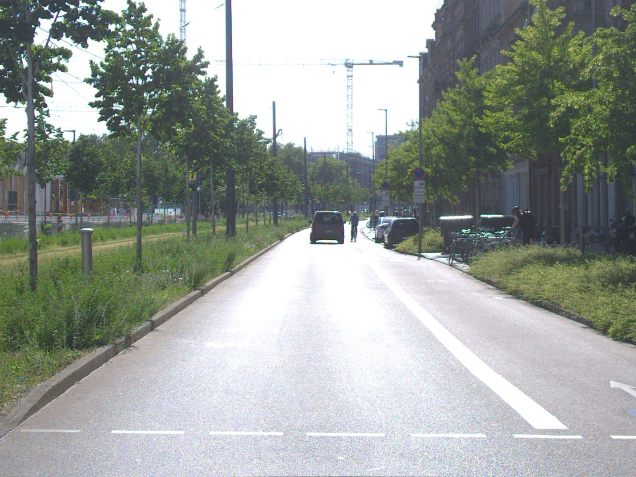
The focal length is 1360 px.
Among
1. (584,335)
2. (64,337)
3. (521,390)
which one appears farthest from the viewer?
(584,335)

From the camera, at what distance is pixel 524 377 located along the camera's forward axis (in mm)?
13431

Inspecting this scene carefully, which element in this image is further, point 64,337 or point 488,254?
point 488,254

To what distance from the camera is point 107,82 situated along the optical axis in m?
26.5

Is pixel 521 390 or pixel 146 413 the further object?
pixel 521 390

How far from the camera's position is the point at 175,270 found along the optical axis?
25927 millimetres

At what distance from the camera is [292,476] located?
26.3ft

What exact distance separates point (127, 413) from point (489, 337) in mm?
8346

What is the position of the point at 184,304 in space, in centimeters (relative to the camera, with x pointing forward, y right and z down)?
(2138, -210, 102)

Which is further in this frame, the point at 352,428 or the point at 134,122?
the point at 134,122

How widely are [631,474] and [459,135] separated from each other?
49.0m

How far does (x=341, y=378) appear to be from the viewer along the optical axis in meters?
13.0

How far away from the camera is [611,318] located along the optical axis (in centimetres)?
1954

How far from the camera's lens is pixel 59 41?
652 inches

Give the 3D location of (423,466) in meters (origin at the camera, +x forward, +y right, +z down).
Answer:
(8.41, 0.65, 1.40)

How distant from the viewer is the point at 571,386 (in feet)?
41.7

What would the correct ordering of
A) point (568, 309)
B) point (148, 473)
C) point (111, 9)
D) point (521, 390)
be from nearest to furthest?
1. point (148, 473)
2. point (521, 390)
3. point (111, 9)
4. point (568, 309)

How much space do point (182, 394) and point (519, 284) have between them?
17811mm

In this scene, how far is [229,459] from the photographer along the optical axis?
345 inches

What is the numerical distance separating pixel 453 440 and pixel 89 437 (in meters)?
2.51

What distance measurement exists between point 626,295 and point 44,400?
12084mm

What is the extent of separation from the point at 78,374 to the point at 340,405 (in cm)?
247

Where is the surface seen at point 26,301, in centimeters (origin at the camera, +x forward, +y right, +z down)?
(1567, -335, 72)
